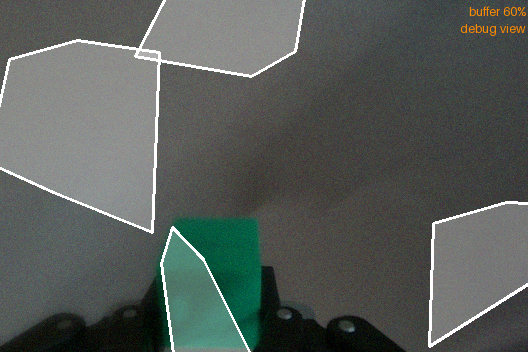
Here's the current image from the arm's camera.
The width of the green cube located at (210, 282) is 3 cm.
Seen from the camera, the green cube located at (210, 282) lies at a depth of 11 cm.
